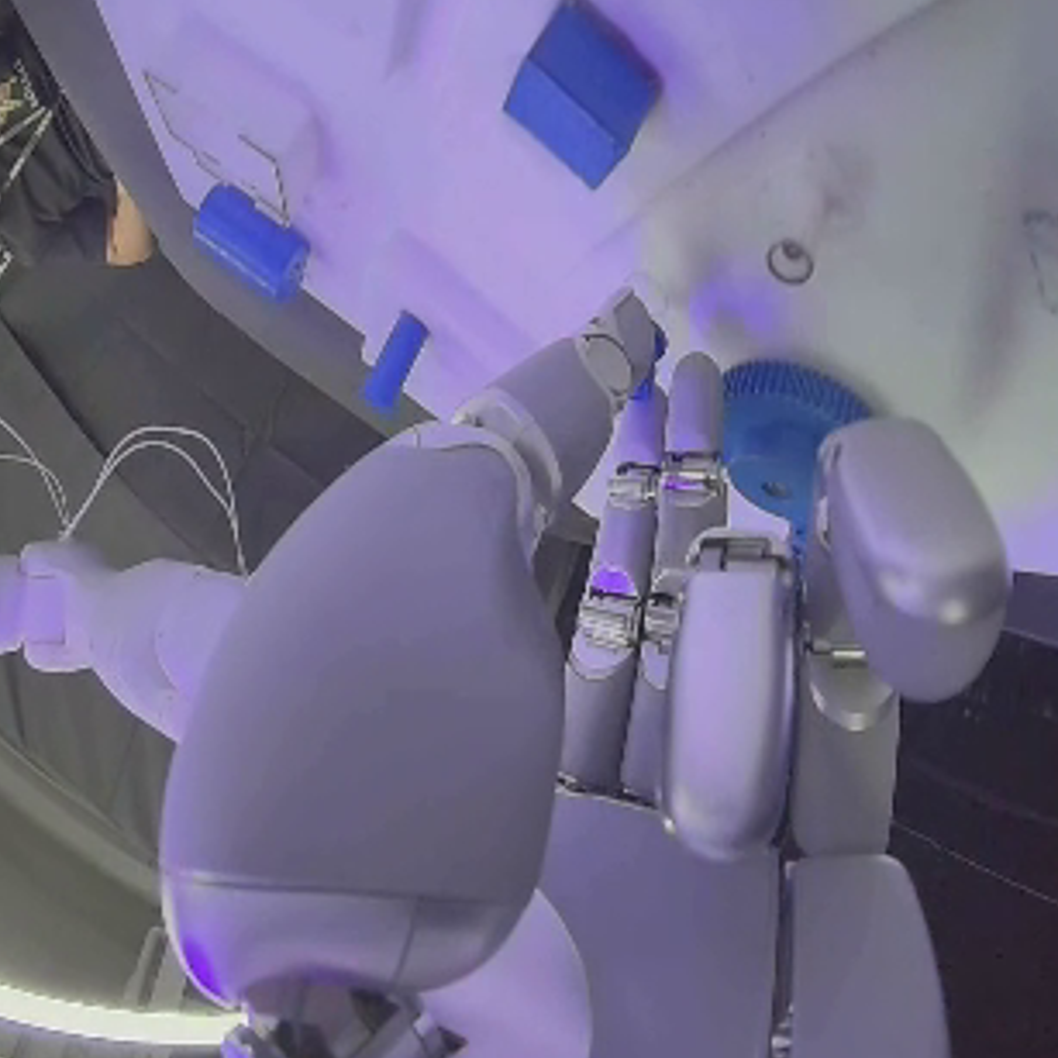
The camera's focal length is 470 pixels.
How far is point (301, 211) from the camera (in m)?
0.201
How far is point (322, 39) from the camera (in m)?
0.097
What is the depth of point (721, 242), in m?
0.096
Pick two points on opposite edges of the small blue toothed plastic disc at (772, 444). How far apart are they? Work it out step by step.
Actual size ≈ 3.7 cm
Edge pixels: (746, 497), (809, 371)
Apparent size = sqrt((809 - 746)^2 + (497 - 371)^2) = 141 px
